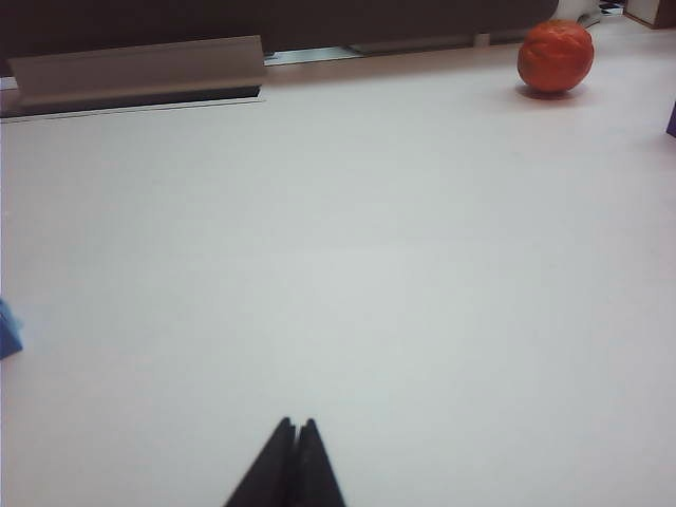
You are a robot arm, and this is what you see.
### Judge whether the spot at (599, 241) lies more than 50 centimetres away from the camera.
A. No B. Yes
A

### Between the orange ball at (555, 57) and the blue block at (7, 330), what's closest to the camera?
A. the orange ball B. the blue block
B

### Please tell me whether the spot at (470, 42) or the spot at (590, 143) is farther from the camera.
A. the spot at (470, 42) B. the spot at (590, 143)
A

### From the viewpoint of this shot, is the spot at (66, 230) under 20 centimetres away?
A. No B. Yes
A

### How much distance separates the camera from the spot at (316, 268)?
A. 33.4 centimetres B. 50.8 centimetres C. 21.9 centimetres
A

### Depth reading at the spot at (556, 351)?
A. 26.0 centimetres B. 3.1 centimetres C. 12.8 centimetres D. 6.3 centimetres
A

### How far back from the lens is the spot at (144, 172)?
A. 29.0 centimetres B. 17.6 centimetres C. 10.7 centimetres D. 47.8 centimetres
D

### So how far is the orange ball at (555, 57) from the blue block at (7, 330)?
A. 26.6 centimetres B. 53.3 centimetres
B

